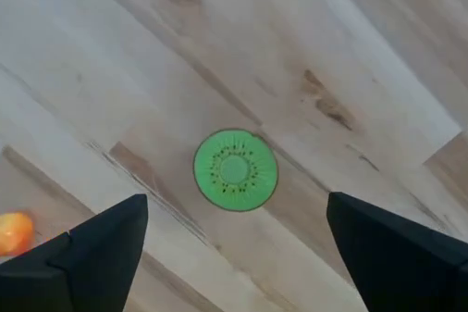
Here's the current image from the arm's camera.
Operator: Turn the image upside down: which of the fruit at pixel [237, 174] or the small orange at pixel [6, 238] would now appear higher?
Robot: The small orange
Operator: Suppose each object is pasted where the other one was. Is the fruit at pixel [237, 174] now to the right or left of the small orange at pixel [6, 238]?
Robot: Left
Operator: Put a dot at the midpoint of the fruit at pixel [237, 174] and the small orange at pixel [6, 238]: is the fruit at pixel [237, 174] to the dot's left or right?
Robot: Right
